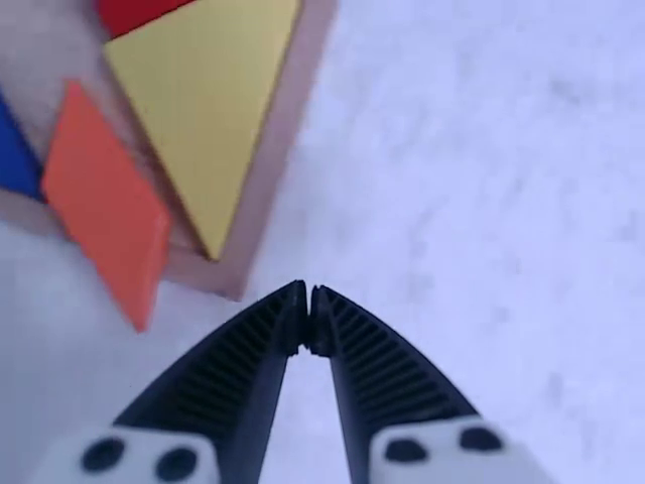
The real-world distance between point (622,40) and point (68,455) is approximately 20.9 cm.
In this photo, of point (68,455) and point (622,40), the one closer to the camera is point (68,455).
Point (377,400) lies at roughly 9.0 cm from the camera.
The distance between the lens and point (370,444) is 8.0 cm.
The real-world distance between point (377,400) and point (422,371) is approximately 1.3 cm.
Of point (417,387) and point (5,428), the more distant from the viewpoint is point (5,428).
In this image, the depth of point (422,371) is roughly 9.7 cm.
